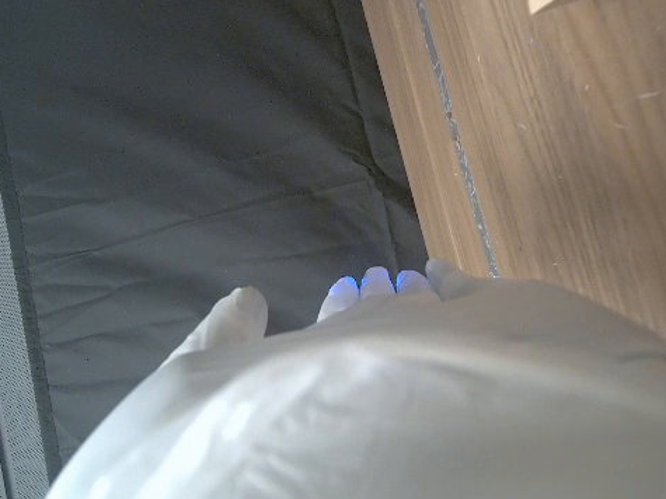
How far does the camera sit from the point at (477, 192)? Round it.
11 inches
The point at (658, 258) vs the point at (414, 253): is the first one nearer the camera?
yep
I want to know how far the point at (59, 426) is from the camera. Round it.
25 inches
